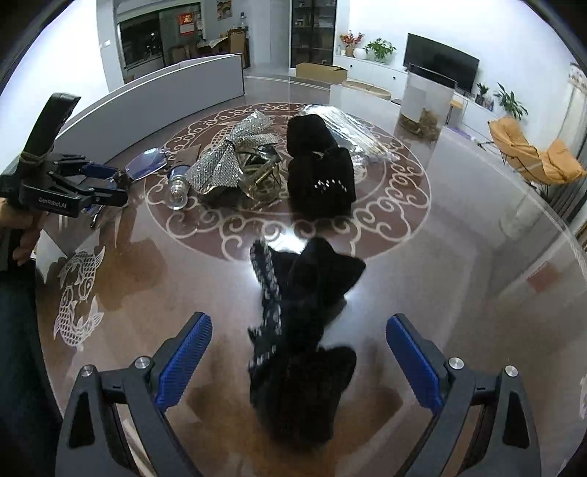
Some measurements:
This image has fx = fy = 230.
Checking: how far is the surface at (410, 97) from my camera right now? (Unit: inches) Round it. 12 in.
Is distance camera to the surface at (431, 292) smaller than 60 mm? No.
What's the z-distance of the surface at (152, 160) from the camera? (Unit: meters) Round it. 0.22 m.
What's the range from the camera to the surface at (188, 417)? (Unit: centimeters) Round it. 10 cm.
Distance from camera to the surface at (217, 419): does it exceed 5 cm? Yes.
